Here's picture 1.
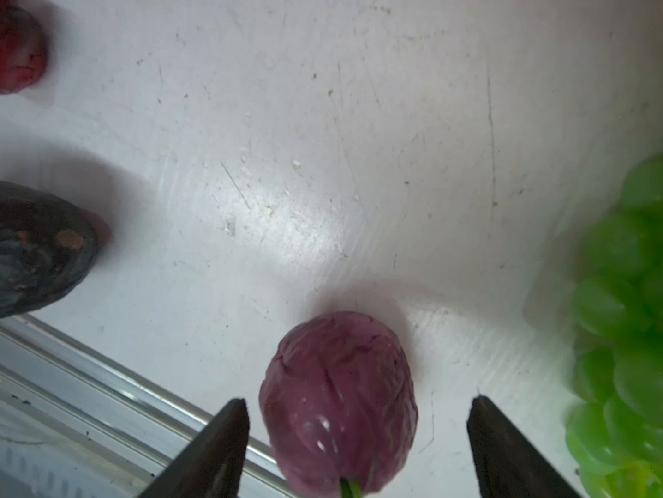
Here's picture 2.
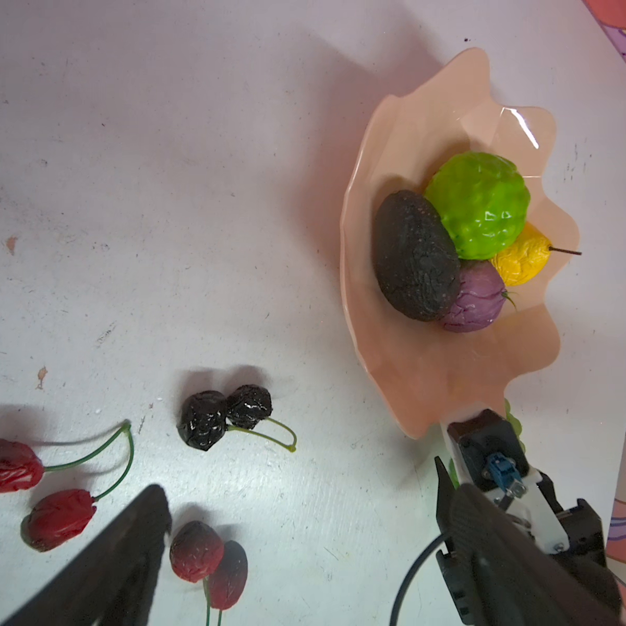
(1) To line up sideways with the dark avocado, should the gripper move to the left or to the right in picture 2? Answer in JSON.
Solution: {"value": "right"}
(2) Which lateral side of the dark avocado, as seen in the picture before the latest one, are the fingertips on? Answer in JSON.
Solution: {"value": "right"}
